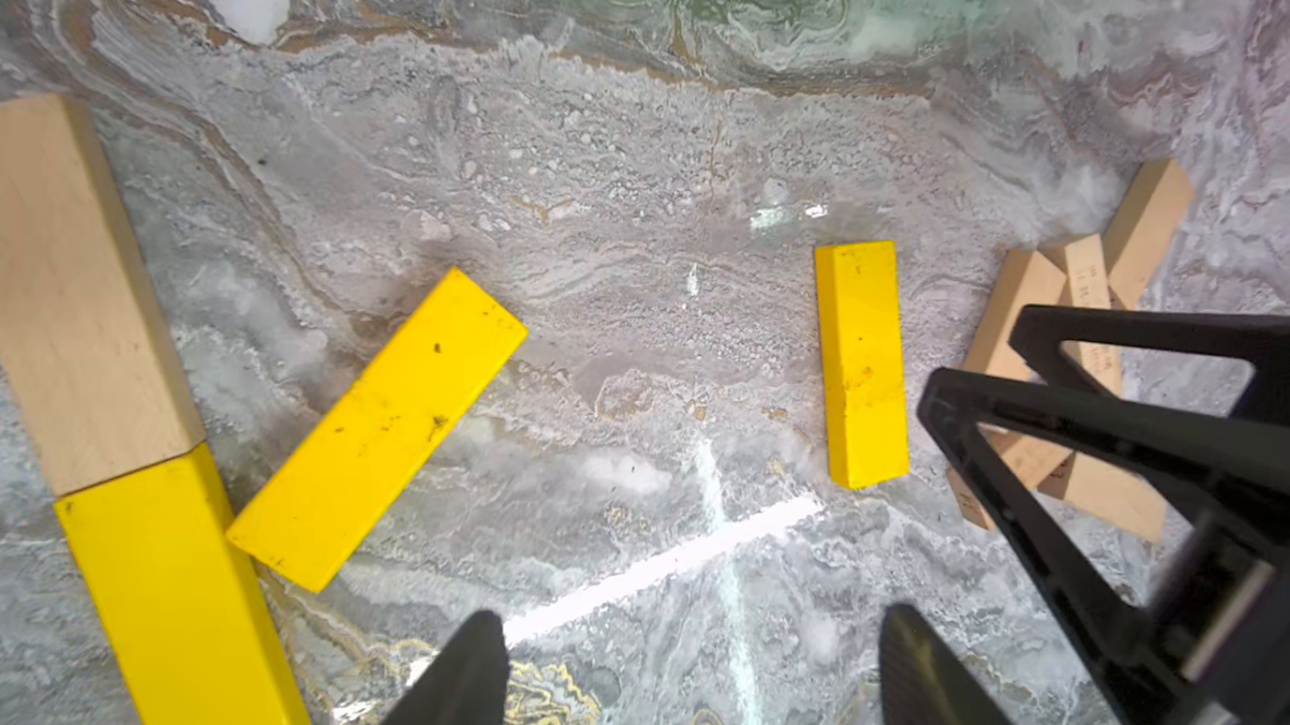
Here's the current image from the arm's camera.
<question>i need the depth for the wood block @ (11, 161)
(in cm) Number only.</question>
<answer>15.1</answer>
<question>Determine the physical width of the yellow block @ (336, 485). (in cm) Number only.</question>
<answer>2.9</answer>
<question>What's the distance from my viewpoint to the yellow block @ (336, 485) (cm)? Number only.</question>
<answer>17.8</answer>
